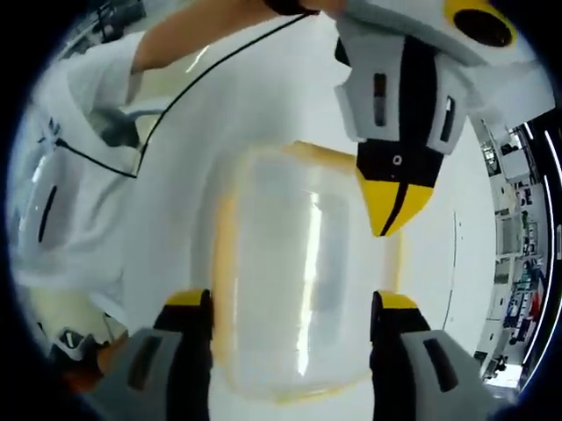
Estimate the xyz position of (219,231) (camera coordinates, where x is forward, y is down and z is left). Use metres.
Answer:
(0.163, 0.017, 0.067)

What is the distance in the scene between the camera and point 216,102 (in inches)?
7.17

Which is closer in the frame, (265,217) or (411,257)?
(265,217)

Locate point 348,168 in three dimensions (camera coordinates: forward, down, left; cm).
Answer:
(21.3, -5.4, -6.9)

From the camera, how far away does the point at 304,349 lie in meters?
0.163

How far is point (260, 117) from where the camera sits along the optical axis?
0.194 meters

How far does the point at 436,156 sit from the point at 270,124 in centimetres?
17.5

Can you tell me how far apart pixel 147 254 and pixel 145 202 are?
0.053 meters

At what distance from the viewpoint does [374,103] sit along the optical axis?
0.066 metres

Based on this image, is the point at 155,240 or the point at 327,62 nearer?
the point at 155,240

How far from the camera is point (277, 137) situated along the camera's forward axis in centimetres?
19.5

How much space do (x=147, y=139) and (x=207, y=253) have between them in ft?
0.508

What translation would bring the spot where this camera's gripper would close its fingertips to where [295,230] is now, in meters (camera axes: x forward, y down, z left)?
(0.055, -0.039, 0.007)

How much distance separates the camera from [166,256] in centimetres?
14.4

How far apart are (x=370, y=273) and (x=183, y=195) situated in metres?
0.222

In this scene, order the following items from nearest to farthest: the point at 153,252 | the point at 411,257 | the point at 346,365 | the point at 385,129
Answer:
the point at 385,129 < the point at 153,252 < the point at 346,365 < the point at 411,257

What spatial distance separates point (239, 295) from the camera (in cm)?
15.7

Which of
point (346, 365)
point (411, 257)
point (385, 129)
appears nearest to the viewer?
point (385, 129)

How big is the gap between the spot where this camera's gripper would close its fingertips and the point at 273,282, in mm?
51

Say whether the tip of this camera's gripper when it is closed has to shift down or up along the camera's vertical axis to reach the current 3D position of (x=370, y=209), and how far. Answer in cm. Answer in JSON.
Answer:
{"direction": "up", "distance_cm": 5.8}

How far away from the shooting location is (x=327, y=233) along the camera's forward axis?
7.53 inches

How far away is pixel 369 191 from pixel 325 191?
0.107m

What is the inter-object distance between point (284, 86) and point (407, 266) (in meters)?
0.306

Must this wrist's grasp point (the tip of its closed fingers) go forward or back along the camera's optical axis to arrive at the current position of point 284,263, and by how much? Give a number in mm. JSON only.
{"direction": "forward", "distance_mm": 46}

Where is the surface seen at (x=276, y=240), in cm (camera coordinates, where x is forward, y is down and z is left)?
(17.6, 2.6, 1.4)

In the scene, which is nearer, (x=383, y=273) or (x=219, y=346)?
(x=219, y=346)

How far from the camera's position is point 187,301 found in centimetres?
8.1
